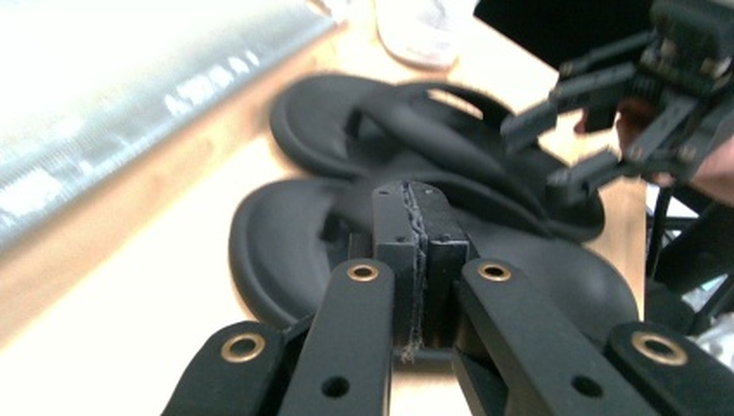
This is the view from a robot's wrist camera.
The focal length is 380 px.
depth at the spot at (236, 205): 23.6cm
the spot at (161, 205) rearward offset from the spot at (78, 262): 3.0cm
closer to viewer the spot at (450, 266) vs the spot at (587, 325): the spot at (450, 266)
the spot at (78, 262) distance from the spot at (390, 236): 18.5cm
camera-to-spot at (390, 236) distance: 8.7cm
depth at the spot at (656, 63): 22.2cm
